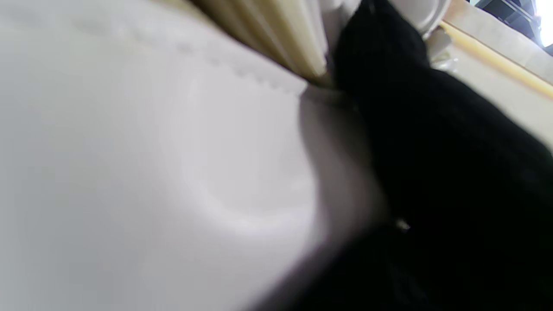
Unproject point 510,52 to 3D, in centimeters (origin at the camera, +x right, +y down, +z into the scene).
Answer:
(80.7, -35.2, 79.6)

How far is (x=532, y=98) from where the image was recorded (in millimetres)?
742

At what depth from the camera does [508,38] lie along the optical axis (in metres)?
0.810

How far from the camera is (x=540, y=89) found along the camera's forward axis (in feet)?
2.499

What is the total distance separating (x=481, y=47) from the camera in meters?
0.795

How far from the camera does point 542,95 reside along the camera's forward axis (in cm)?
75.5

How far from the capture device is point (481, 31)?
0.810m

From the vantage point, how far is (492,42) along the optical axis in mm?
802

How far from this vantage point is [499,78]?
0.755m

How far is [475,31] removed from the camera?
2.652ft

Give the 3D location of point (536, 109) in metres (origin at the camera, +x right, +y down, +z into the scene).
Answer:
(0.824, -0.143, 0.730)
